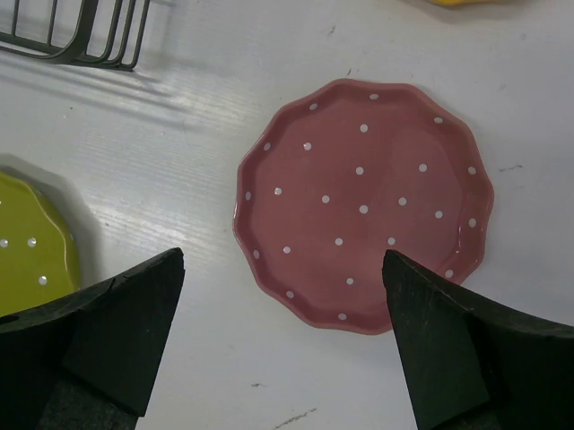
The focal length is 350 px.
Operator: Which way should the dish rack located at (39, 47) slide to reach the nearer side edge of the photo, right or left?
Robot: left
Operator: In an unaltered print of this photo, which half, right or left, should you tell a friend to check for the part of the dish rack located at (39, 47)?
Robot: left
